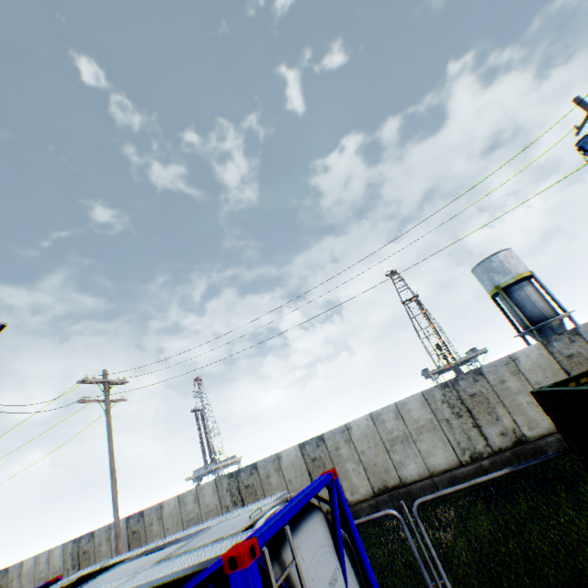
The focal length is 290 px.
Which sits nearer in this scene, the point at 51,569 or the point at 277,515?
the point at 277,515

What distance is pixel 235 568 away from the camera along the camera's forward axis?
240 centimetres

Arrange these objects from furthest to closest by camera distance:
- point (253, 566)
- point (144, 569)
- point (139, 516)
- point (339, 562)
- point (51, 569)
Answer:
point (51, 569), point (139, 516), point (339, 562), point (144, 569), point (253, 566)

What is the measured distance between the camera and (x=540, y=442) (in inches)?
419

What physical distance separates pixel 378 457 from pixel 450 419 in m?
3.36

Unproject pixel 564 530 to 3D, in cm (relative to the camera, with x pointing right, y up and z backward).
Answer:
(564, -493, -613)

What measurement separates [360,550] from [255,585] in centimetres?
287

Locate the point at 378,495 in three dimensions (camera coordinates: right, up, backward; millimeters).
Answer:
(3480, -8258, -12039)

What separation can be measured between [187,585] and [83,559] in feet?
69.5

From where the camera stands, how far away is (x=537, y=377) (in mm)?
11250

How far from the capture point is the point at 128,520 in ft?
52.6

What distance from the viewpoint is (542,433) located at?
10719 mm

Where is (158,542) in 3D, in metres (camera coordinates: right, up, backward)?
(-2.46, -4.51, -5.33)

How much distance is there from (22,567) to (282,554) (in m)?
25.9

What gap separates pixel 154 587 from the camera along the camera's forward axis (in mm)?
3258

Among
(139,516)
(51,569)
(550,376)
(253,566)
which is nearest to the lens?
(253,566)

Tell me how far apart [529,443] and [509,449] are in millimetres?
714

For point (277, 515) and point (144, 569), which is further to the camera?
point (144, 569)

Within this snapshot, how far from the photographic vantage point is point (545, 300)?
88.4ft

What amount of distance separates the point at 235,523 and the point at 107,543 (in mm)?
18686

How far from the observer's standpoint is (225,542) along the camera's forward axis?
10.2ft

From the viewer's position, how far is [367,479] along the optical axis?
1238cm

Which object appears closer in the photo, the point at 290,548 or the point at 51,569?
the point at 290,548
